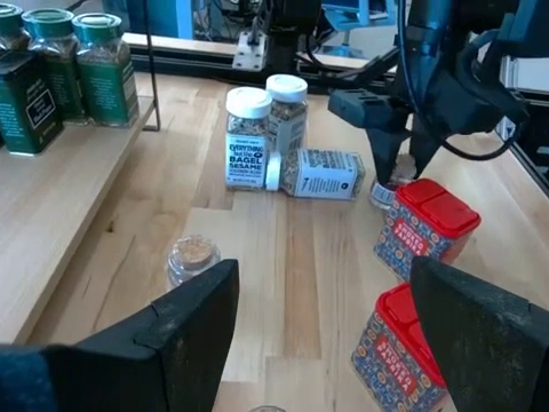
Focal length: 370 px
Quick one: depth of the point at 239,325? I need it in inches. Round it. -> approx. 12 inches
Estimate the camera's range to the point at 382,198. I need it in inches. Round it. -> approx. 16 inches
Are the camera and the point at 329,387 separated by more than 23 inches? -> nope
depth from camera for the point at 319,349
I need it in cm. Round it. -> approx. 29 centimeters
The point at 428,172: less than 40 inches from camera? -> yep
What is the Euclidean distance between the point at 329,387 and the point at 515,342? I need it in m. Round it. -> approx. 0.24 meters
